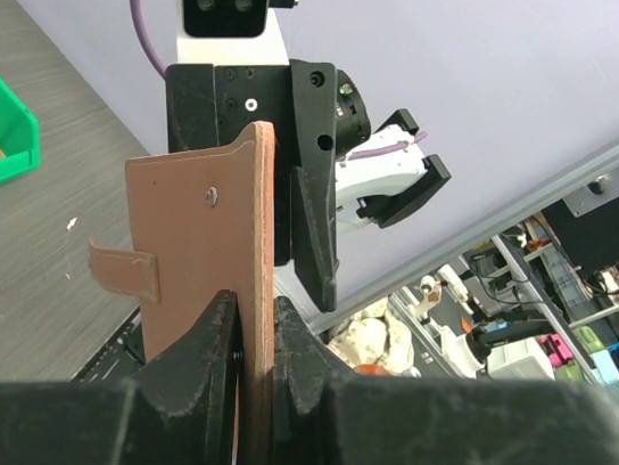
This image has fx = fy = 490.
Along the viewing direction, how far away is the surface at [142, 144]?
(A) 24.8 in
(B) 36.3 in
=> B
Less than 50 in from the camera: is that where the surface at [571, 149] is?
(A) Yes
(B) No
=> A
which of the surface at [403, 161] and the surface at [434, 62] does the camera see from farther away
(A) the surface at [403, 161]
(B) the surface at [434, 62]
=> B
